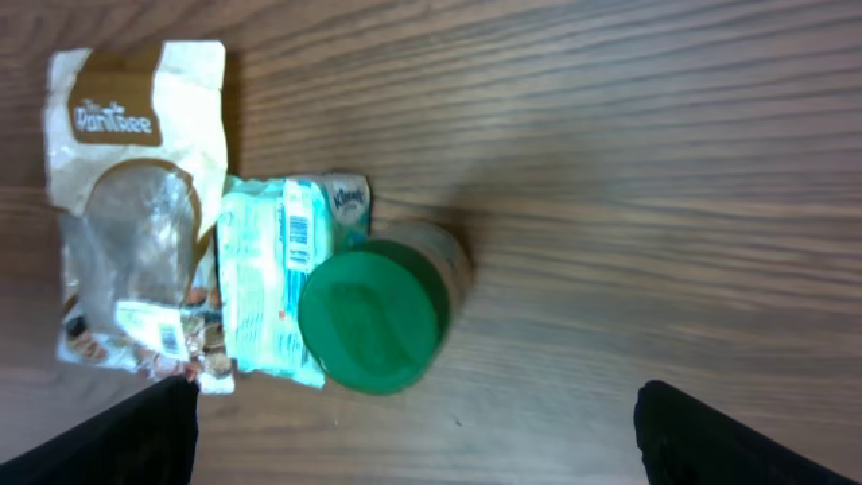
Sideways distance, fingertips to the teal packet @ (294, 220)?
left: 7.0 cm

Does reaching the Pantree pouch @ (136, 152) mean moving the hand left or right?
left

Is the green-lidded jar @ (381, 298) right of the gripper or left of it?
left

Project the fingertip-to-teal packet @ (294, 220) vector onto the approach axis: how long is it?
13.9 cm

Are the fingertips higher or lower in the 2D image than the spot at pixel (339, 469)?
higher

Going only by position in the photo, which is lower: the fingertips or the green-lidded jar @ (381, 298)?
the fingertips

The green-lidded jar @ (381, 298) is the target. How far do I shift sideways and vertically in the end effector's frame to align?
left: 2.0 cm, down: 2.8 cm

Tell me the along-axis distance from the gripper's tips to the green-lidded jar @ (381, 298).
8.6 cm

